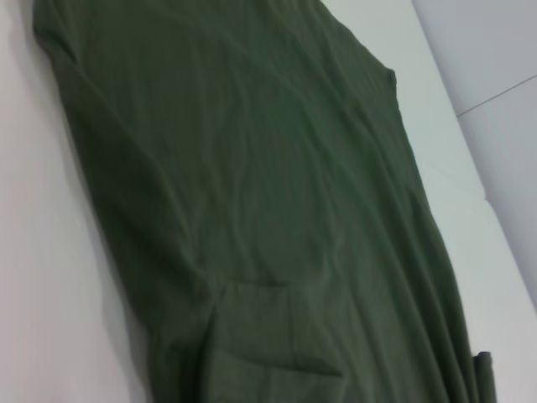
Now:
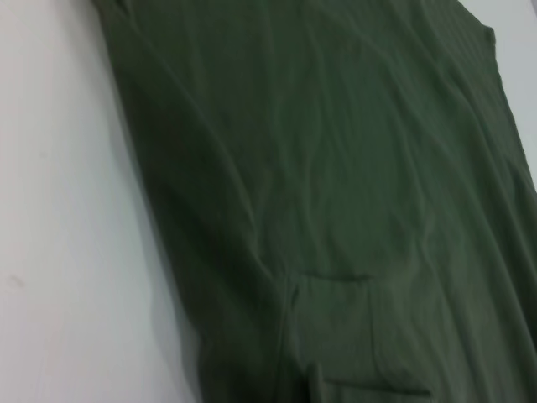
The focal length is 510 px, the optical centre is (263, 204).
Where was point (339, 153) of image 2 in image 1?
[262, 178]
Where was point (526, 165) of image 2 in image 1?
[423, 190]
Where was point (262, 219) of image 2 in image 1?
[197, 234]
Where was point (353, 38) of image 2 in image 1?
[272, 80]
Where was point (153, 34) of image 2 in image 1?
[101, 76]
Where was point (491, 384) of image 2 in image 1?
[393, 375]
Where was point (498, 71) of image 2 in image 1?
[398, 108]
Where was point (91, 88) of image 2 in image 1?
[48, 121]
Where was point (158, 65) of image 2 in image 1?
[106, 103]
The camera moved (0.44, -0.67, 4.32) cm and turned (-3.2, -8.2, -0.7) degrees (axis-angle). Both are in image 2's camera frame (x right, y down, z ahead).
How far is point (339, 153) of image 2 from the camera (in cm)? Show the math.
Same point in image 1: (262, 178)
Lens distortion: small
Corrected for the turn = (262, 178) rotated by (3.2, 8.2, 0.7) degrees = (336, 149)
Shift in y = 149 - 153 = -4 px, too small to triangulate
Depth ~ 30.2 cm
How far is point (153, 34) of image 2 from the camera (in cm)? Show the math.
Same point in image 1: (101, 76)
Lens distortion: small
Corrected for the turn = (101, 76) rotated by (3.2, 8.2, 0.7) degrees = (178, 49)
Shift in x = 178 - 153 = 25 px
Pixels from centre = 178 - 263 = -85 px
Depth = (focal length * move right - pixels from centre * move ahead) / shift = (510 * 0.44 - (-85) * 4.32) / 25 = (224.4 - (-367.2)) / 25 = 591.6 / 25 = 23.7 cm
